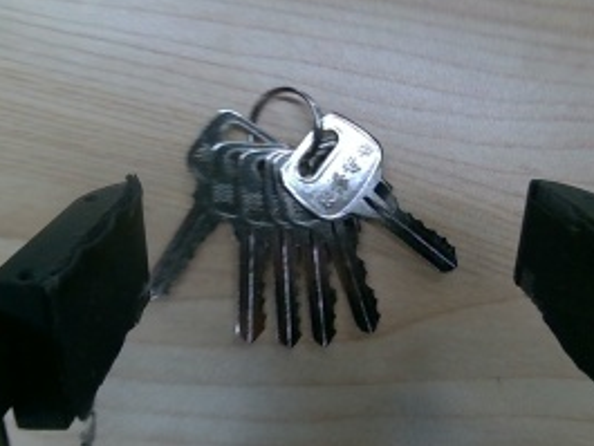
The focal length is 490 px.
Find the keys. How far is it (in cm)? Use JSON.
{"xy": [297, 218], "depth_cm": 12.8}
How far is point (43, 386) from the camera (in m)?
0.067
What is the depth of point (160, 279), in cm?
13.0
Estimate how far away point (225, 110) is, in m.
0.129
